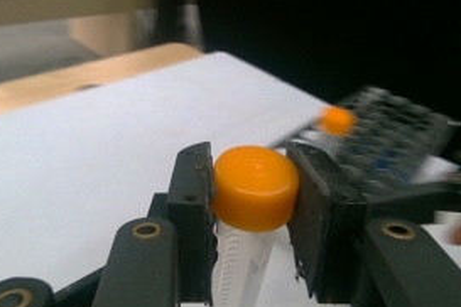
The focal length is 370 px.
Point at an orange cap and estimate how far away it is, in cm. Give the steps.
Location: (254, 172)
Endpoints: (217, 187), (296, 191)
Size in pixels = sqrt((296 - 217)**2 + (191 - 187)**2) = 79 px
Real size ~ 2.0 cm
Depth = focal length * real size / size in pixels = 370 * 2.0 / 79 = 9.4 cm
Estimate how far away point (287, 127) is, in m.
0.48
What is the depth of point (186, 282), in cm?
8.1
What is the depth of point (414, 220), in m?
0.19
